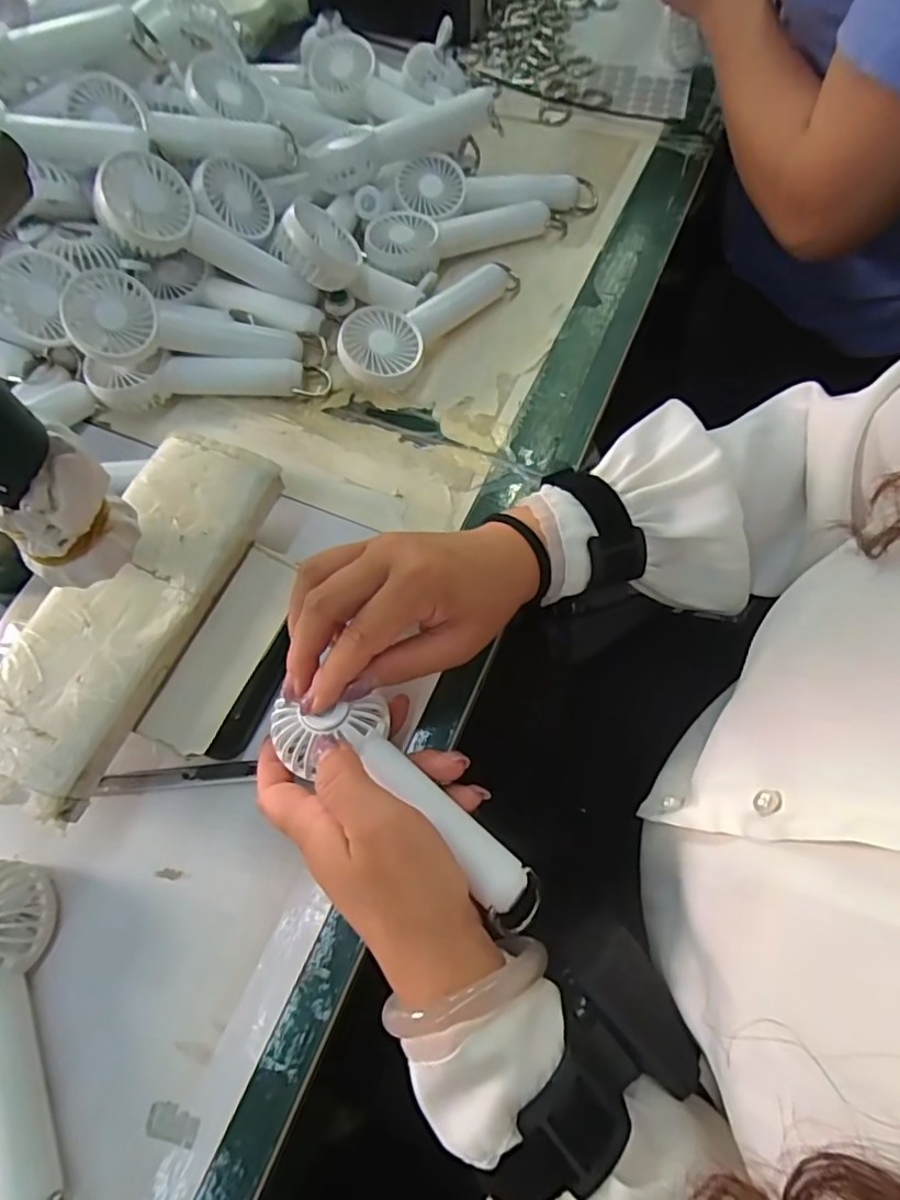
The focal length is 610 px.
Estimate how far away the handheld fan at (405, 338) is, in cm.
44.2
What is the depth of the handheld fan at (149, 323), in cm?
42.0
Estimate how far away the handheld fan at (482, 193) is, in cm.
49.8
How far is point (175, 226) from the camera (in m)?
0.418
